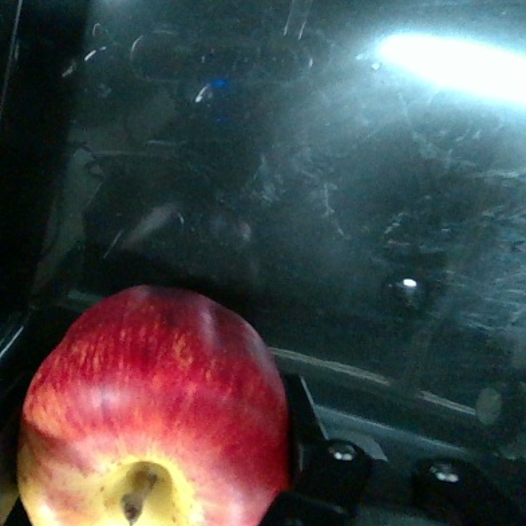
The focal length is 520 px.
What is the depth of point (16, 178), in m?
0.178
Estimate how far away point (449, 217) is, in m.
0.170
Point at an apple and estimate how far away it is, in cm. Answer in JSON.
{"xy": [154, 428], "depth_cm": 11.3}
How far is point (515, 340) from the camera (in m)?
0.180
